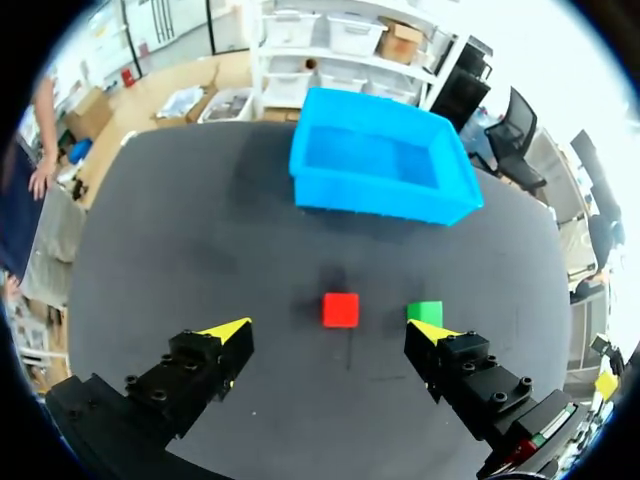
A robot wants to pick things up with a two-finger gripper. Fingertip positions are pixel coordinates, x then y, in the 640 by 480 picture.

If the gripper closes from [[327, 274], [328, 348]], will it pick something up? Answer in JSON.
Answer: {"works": true}

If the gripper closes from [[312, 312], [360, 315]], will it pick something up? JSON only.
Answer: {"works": true}

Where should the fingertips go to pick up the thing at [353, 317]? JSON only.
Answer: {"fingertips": [[310, 310], [362, 311]]}

